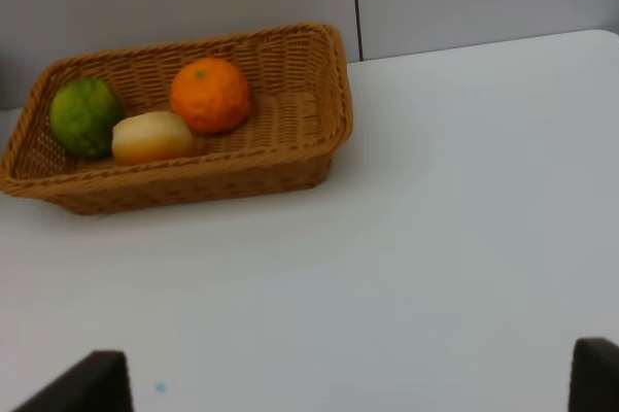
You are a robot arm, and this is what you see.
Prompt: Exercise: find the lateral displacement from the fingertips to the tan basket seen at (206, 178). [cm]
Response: Roughly 10 centimetres left.

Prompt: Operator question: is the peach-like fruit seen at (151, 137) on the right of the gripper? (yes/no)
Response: No.

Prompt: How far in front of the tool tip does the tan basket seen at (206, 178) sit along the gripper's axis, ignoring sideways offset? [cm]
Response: Roughly 38 centimetres.

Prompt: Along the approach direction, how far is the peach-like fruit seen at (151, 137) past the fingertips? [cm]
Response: Roughly 39 centimetres.

